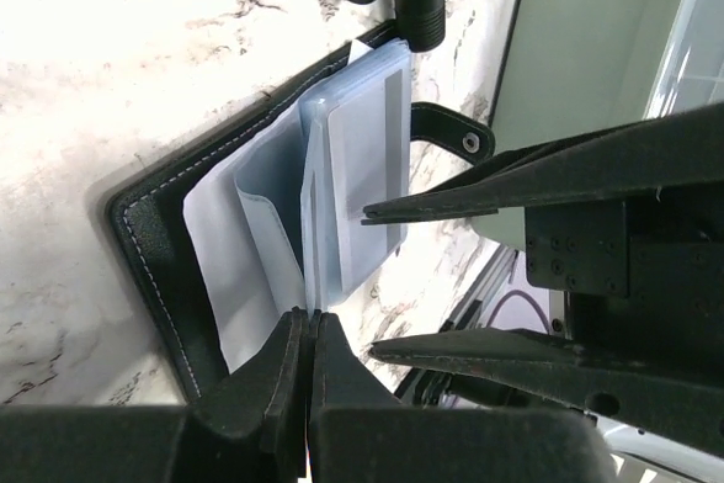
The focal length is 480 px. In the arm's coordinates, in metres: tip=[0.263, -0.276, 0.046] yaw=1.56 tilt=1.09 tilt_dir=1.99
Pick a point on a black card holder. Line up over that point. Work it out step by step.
Black card holder: pixel (145, 213)
Spot straight below the gripper: (237, 297)
Offset right in the picture ≈ -0.029 m
Offset up in the picture ≈ 0.042 m
Picture right, in the arm's axes = (cos(yaw), sin(yaw)) = (cos(1.56), sin(1.56)) = (0.011, 1.000)
Picture up, in the arm's axes = (-sin(yaw), cos(yaw)) = (-1.000, 0.011)
Move = offset right × picture right + offset up × picture up = -0.029 × (0.011, 1.000) + 0.042 × (-1.000, 0.011) = (-0.042, -0.029) m
Target = tip + move = (0.263, -0.276) + (-0.042, -0.029) = (0.221, -0.305) m
Length of the move = √((-0.042)² + (-0.029)²) = 0.051 m
Lined up before moving (within 0.02 m)? 0.051 ≥ 0.02, so no
